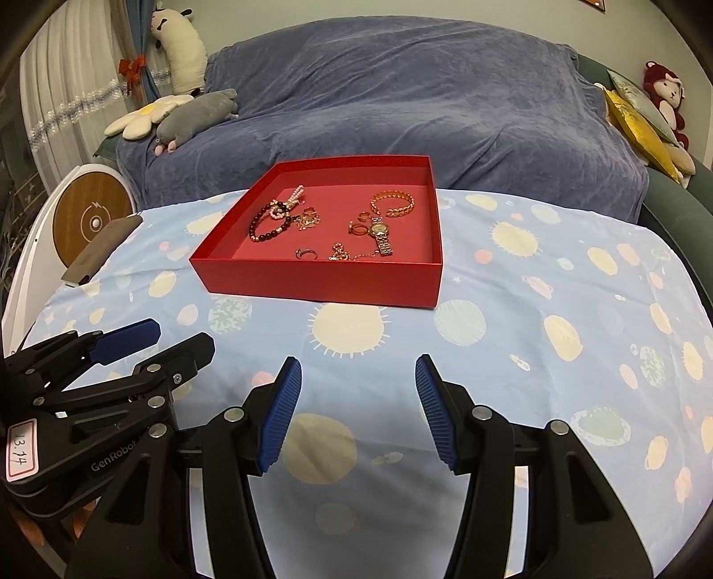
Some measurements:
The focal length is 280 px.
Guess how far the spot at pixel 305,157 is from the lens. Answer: Approximately 78.1 centimeters.
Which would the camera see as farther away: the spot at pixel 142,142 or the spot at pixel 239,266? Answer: The spot at pixel 142,142.
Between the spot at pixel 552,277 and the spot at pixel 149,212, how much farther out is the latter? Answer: Approximately 22.6 centimeters.
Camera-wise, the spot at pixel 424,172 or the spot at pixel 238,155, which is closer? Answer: The spot at pixel 424,172.
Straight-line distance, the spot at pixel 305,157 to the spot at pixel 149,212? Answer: Approximately 49.7 centimeters.
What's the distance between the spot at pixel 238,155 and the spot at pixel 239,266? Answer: Approximately 78.4 centimeters.
